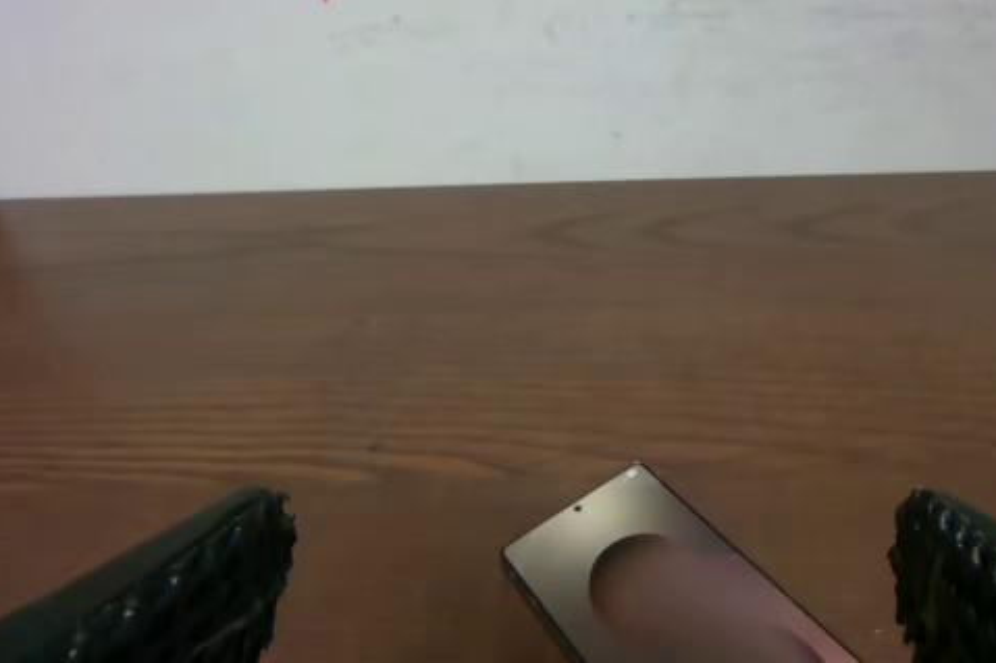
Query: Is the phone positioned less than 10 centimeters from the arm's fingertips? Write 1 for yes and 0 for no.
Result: 0
